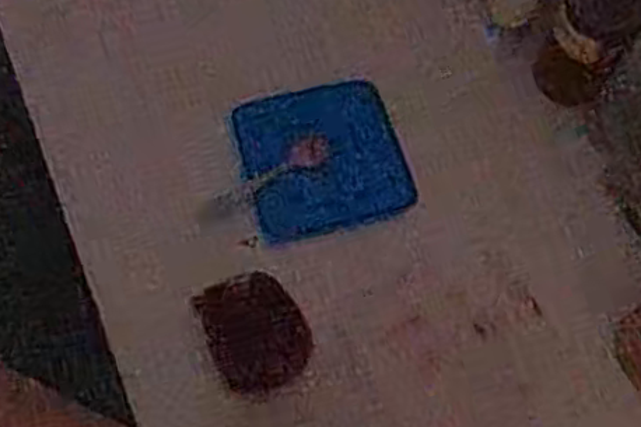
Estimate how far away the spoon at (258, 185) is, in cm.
70.3
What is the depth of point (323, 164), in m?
0.71
